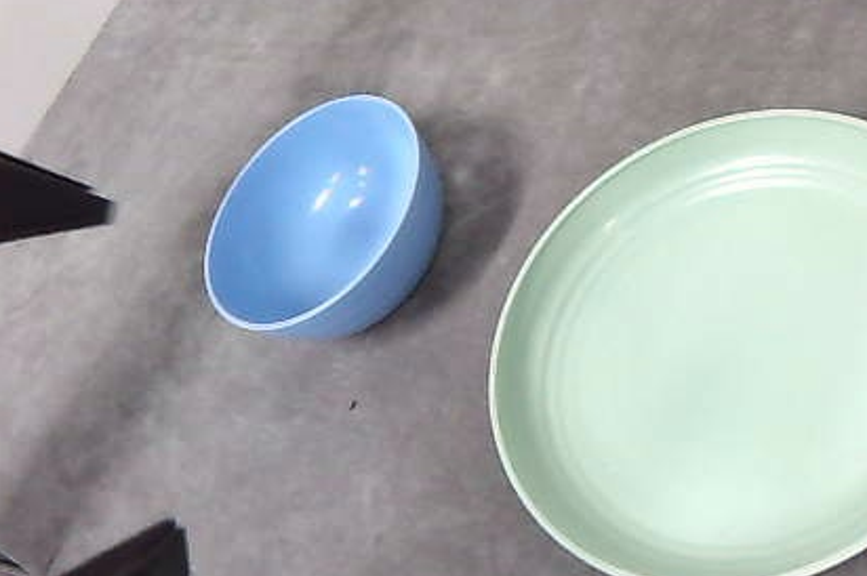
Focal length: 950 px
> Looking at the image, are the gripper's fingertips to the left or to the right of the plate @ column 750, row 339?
Left
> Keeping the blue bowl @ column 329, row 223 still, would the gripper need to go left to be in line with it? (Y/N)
Y
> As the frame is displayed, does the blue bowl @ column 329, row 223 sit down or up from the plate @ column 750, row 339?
Up
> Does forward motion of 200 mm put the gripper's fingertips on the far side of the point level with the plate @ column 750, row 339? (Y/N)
N
